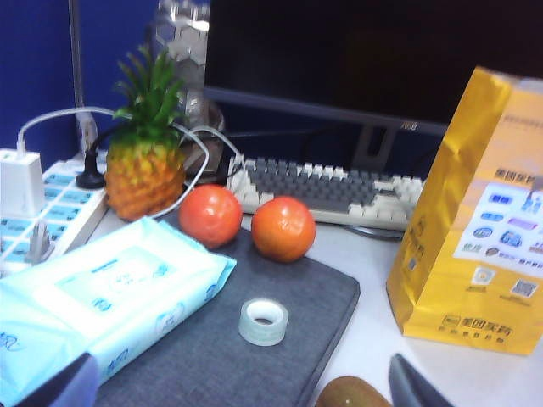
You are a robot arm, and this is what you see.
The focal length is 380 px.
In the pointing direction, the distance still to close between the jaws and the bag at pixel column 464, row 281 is 24 centimeters.
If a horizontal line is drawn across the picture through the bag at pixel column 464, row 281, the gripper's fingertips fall below it.
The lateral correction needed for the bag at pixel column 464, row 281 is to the right.
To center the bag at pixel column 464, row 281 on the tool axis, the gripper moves 19 centimeters to the right and 18 centimeters down.
